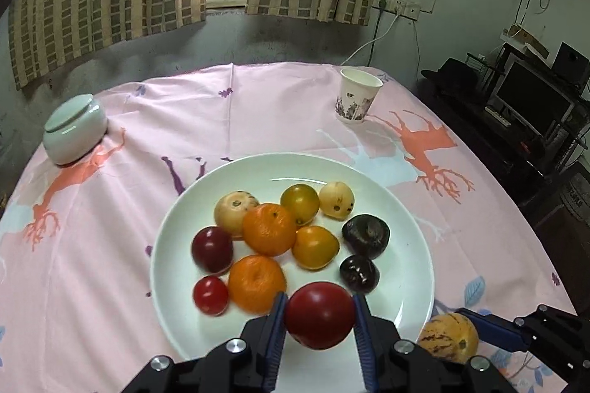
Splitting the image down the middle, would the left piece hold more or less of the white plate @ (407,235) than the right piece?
less
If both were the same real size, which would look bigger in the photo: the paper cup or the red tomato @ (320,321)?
the red tomato
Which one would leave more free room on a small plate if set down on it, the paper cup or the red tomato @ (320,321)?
the red tomato
